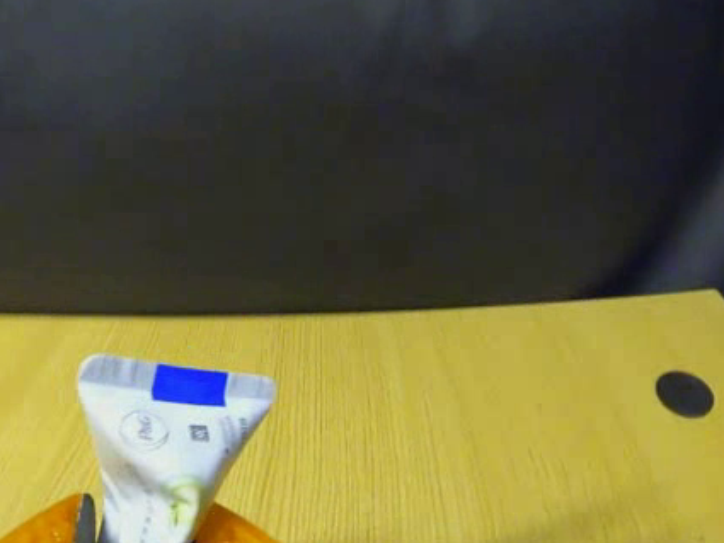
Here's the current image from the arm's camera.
In this image, the depth of the point at (450, 504) is roughly 26.4 cm.
In this photo, of the point at (121, 480) and the point at (31, 363), the one closer to the camera is the point at (121, 480).
Along the optical axis, the point at (79, 254) lies beyond the point at (556, 504) by 11.2 cm.
